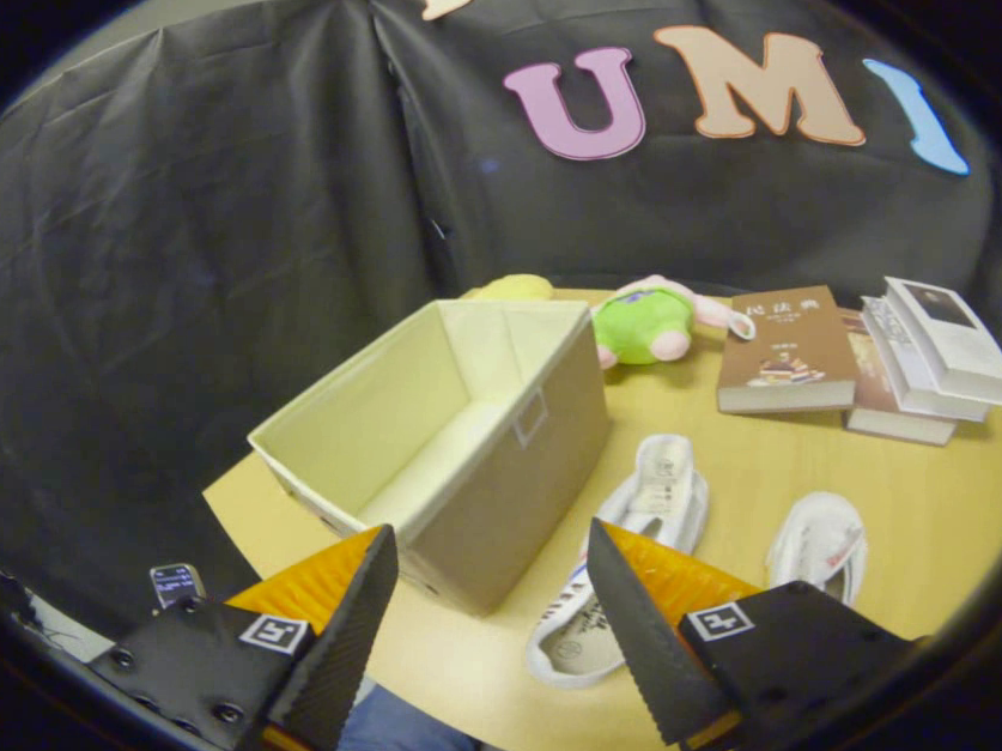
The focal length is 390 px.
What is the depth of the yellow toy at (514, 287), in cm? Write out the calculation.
Real span ≈ 14.2 cm
Opposite edges: (474, 287), (554, 287)
Span in the image = 554 - 474 = 80 px
Depth = focal length * real span / span in the image = 390 * 14.2 / 80 = 69.2 cm
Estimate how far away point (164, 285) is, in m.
0.54
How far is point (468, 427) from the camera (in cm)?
46.3
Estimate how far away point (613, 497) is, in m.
0.27
